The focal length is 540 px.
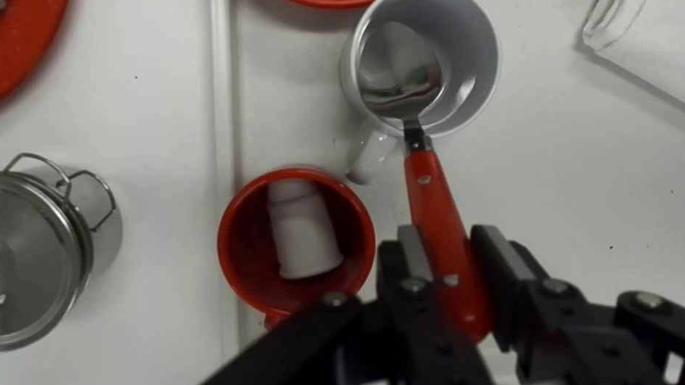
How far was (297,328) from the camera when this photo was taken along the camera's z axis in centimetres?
11.2

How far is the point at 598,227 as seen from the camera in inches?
16.14

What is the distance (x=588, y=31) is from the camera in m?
0.366

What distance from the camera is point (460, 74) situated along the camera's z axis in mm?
309

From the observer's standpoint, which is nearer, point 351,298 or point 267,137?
point 351,298

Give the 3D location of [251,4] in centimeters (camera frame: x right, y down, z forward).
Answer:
(-6.2, -12.8, 36.8)

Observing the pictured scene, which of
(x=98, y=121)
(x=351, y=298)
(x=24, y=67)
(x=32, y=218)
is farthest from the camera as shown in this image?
(x=98, y=121)

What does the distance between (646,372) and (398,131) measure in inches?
8.26

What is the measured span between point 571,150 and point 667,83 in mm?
75

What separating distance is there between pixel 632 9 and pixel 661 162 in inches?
4.88

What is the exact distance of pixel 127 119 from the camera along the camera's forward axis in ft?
1.236

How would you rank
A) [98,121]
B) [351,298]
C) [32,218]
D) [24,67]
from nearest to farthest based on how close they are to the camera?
[351,298] < [32,218] < [24,67] < [98,121]

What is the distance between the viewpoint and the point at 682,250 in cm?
41.8

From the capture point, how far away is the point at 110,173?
38.3 cm

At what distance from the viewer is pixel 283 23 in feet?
1.219

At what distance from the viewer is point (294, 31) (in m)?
0.373

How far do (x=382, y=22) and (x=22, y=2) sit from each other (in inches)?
9.14

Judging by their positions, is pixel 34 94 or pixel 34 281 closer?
pixel 34 281

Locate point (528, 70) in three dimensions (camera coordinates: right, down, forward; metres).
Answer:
(0.132, -0.087, 0.382)

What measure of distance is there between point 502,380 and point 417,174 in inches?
11.43

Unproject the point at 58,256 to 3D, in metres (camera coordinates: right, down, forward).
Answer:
(-0.156, 0.035, 0.297)

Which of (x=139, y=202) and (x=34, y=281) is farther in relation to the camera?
(x=139, y=202)

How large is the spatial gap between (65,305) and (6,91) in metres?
0.150
